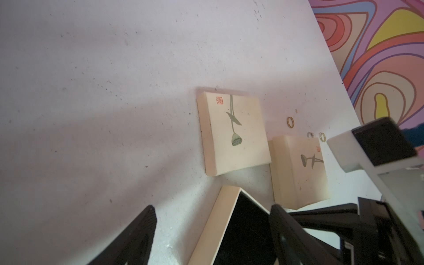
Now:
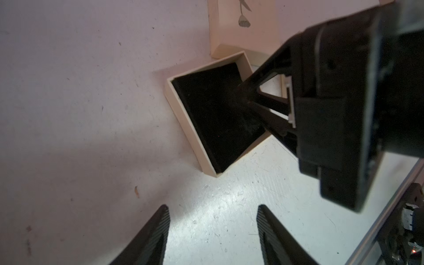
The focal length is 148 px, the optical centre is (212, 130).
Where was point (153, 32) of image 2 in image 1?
[146, 171]
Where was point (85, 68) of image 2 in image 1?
[70, 250]
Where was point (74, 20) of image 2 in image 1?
[54, 193]
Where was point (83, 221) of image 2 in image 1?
out of view
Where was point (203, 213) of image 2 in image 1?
out of view
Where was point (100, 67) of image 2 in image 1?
[88, 239]
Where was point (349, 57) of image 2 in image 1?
moved
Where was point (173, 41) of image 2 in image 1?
[168, 172]
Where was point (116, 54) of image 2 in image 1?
[107, 215]
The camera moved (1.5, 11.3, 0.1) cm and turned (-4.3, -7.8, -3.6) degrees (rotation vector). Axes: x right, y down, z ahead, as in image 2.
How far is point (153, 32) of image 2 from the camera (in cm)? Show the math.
Same point in image 1: (146, 171)
Lens distortion: small, but non-square pixels can throw off triangulation
Estimated depth ≈ 14.8 cm
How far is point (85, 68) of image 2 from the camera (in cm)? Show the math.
Same point in image 1: (70, 250)
Lens distortion: small, but non-square pixels can throw off triangulation
Estimated depth ≈ 12.2 cm
